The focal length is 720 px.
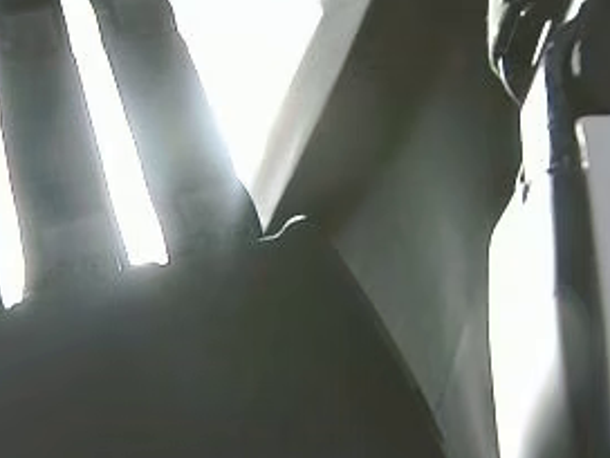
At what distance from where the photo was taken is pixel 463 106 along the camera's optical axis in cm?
85.3

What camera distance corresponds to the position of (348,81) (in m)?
0.738

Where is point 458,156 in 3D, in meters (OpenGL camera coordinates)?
(0.180, 0.087, -0.865)

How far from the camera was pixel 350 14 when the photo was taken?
68.1 cm

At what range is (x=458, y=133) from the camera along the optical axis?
0.860 m

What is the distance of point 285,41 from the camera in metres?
0.624

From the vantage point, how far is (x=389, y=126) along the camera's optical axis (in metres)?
0.838

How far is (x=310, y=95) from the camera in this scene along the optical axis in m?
0.697

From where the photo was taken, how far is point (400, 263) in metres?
0.900

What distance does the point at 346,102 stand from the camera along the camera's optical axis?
752 millimetres
